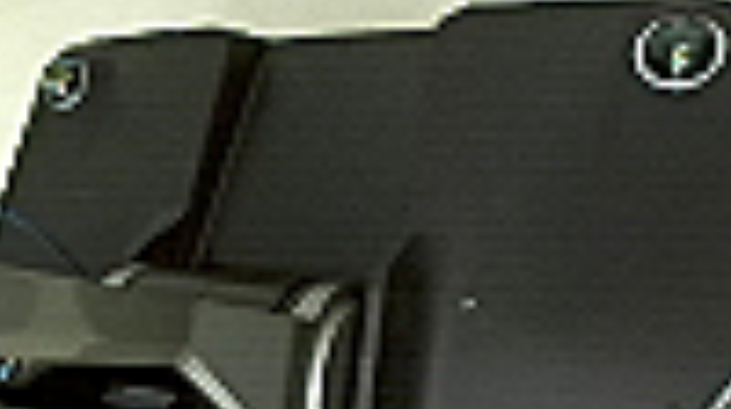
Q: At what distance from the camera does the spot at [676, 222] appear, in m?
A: 0.409
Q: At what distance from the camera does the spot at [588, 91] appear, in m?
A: 0.449
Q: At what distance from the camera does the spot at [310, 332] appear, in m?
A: 0.371
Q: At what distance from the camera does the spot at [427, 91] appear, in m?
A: 0.486
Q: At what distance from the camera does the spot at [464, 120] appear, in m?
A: 0.469
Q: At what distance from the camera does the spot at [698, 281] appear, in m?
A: 0.395
